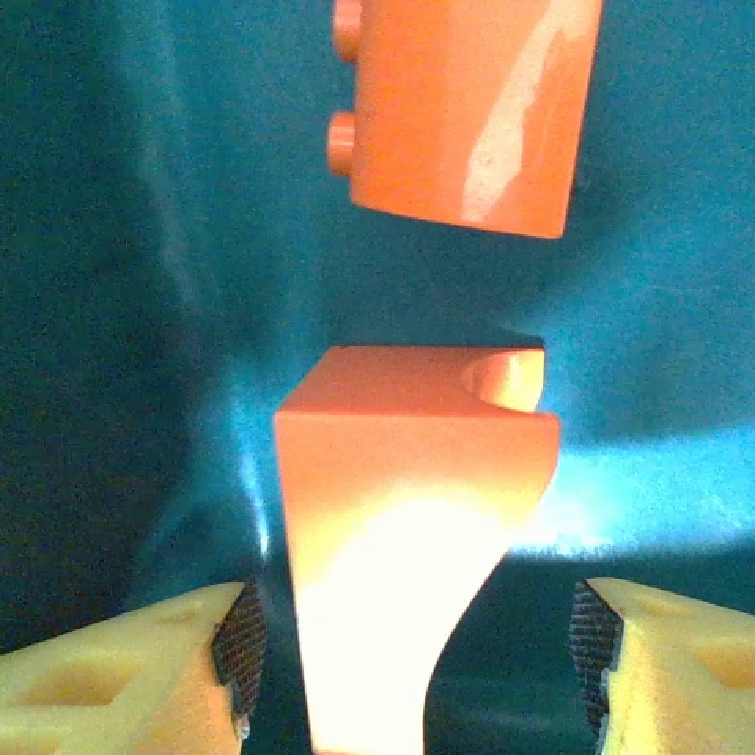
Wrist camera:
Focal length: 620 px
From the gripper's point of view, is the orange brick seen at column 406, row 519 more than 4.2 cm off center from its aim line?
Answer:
nope
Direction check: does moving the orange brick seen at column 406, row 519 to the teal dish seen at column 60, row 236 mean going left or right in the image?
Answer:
left
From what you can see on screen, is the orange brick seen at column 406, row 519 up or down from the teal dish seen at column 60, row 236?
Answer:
down
